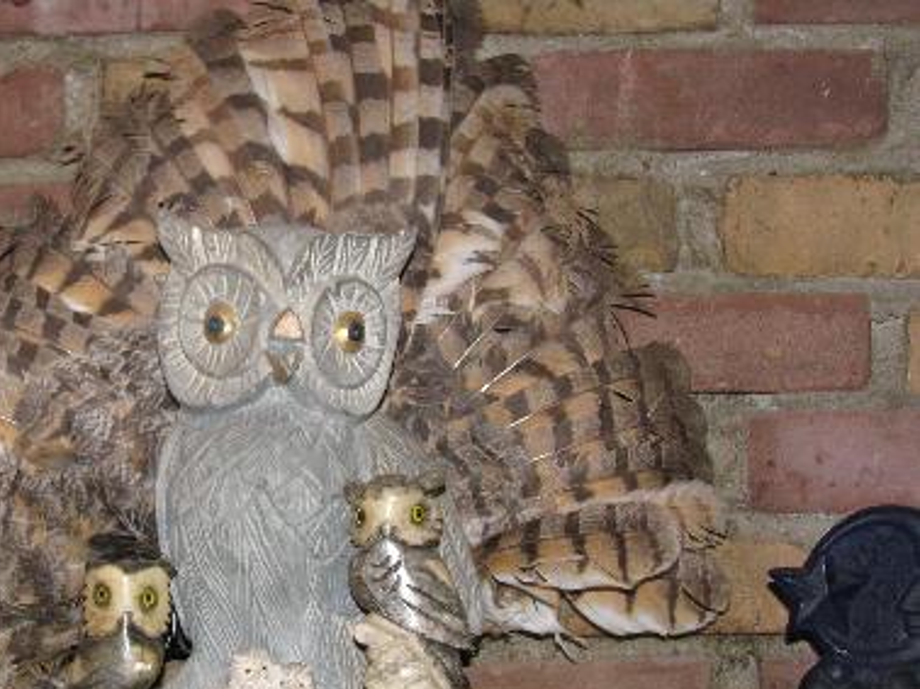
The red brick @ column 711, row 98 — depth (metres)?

Depth: 1.89 m.

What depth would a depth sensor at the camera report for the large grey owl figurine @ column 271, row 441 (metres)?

Its depth is about 1.62 m.

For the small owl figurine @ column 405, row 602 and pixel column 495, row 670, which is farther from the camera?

Probably pixel column 495, row 670.

